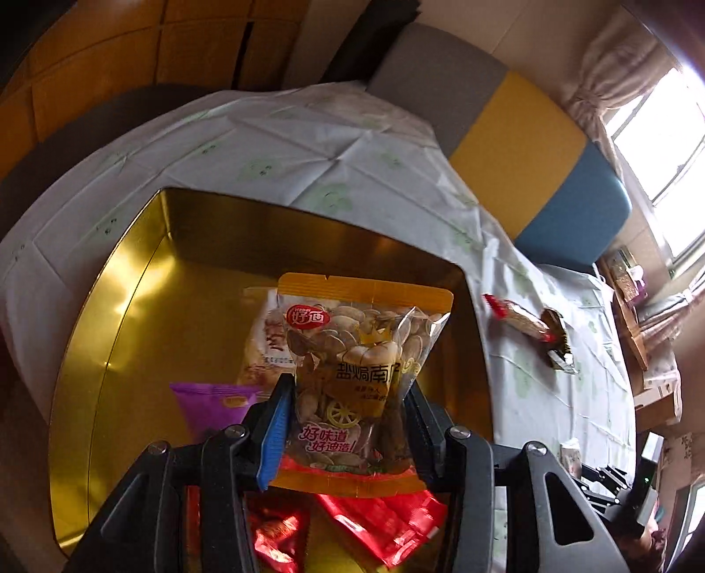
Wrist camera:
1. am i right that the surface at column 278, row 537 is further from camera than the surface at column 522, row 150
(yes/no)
No
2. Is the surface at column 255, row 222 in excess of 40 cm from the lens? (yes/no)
No
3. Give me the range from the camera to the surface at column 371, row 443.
Roughly 9.4 cm.
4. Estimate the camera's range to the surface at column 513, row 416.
Estimated at 23.2 cm.
